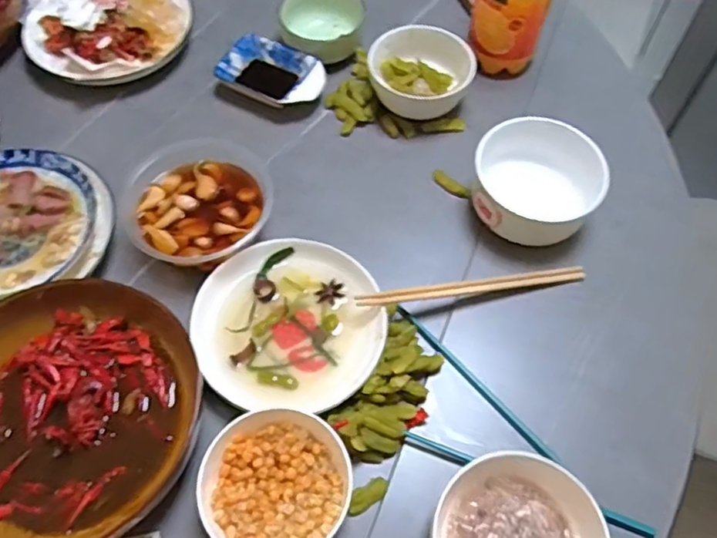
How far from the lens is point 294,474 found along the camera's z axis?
0.513 metres

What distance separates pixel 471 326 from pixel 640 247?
197mm

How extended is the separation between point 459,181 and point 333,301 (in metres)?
0.219

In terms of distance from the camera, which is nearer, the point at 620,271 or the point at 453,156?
the point at 620,271

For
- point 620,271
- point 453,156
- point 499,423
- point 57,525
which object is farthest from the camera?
point 453,156

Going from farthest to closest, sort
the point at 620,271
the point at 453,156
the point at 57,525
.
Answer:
the point at 453,156, the point at 620,271, the point at 57,525

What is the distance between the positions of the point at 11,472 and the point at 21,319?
5.27 inches

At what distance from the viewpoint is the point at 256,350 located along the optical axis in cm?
57.7

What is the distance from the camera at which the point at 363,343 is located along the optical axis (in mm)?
574

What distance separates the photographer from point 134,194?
622 millimetres

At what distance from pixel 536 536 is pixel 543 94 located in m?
0.519

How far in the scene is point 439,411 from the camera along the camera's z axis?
569mm

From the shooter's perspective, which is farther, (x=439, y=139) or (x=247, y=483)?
(x=439, y=139)

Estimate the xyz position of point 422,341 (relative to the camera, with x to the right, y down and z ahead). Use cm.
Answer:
(6.1, 7.0, 59.5)

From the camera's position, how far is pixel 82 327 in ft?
1.874

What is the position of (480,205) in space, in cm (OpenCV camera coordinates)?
(12.5, -6.5, 63.1)

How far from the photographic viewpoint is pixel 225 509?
1.588 ft

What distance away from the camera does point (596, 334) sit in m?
0.612

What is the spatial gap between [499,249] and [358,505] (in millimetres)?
299

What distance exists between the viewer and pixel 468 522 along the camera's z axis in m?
0.499

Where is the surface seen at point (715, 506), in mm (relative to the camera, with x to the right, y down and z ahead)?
(966, 643, 1668)

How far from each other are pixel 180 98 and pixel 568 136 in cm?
45.5

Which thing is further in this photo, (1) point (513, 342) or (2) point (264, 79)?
(2) point (264, 79)
